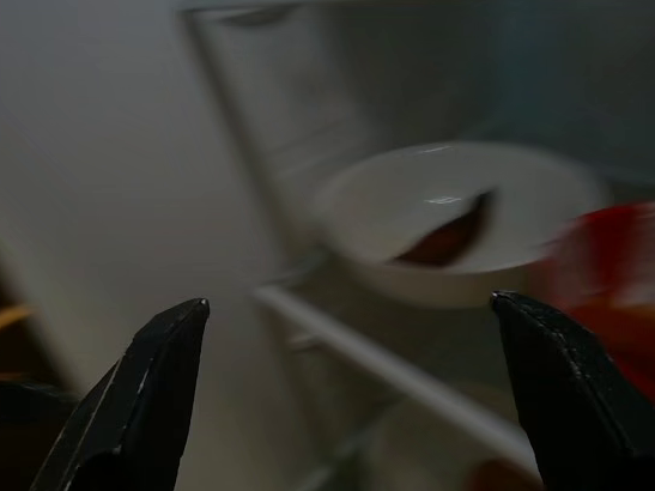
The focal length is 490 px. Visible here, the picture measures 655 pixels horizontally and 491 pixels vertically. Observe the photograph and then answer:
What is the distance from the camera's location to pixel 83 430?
67 mm

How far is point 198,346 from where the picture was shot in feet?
0.332

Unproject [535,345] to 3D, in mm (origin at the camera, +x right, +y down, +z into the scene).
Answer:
(38, 18, 90)

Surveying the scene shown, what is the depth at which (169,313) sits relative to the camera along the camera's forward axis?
9.8 centimetres

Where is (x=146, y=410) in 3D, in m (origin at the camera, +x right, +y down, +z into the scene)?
(-0.027, 0.025, 0.072)

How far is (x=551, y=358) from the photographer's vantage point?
0.086 meters

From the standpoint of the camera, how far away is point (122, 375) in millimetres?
76

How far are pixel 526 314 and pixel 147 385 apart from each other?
0.069 meters

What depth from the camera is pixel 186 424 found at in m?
0.088

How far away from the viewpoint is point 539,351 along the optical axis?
0.293 feet

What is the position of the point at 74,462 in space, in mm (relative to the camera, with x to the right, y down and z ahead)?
(-33, 29, 63)

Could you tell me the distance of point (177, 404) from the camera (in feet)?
0.275

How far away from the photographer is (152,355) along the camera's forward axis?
0.264 ft
